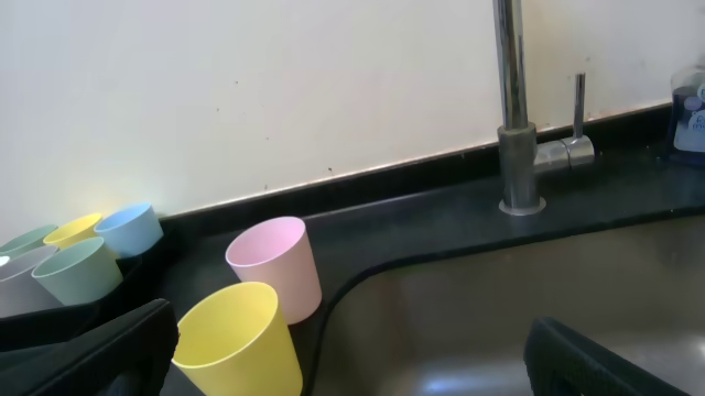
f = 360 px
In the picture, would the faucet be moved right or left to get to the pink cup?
left
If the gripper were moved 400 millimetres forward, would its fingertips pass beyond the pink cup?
yes
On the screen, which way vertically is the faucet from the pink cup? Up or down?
up
